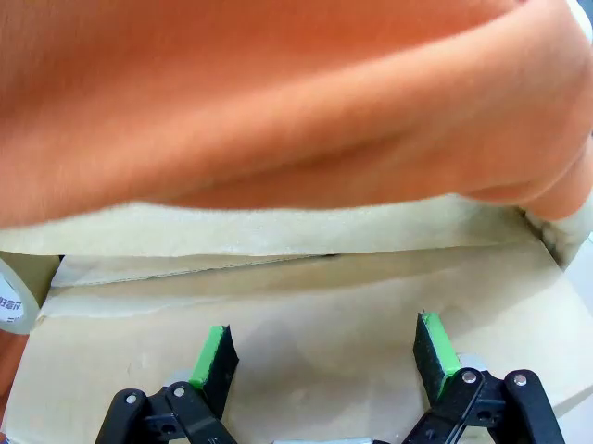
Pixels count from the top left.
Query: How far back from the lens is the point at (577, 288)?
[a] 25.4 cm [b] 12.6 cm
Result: a
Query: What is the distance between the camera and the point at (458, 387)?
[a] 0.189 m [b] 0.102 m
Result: b
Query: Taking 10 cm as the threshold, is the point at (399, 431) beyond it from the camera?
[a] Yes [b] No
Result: a
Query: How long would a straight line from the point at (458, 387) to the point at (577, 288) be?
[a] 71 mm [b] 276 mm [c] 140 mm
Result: b
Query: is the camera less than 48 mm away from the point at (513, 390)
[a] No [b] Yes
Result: a
